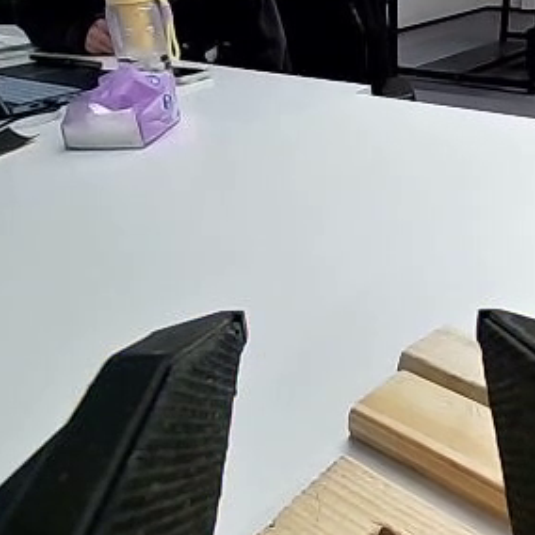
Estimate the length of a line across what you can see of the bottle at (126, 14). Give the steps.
Real span ≈ 7.5 cm
Opposite edges: (106, 20), (158, 5)
Apparent span = √((158 - 106)² + (20 - 5)²) = 54 px
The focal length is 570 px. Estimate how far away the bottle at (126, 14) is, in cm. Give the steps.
Depth = focal length · real span / apparent span = 570 · 7.5 / 54 = 79.2 cm
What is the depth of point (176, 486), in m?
0.072
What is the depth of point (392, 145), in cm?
60.7
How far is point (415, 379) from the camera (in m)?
0.267
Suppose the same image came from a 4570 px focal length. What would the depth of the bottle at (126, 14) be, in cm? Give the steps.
Depth = focal length · real span / apparent span = 4570 · 7.5 / 54 = 634.7 cm
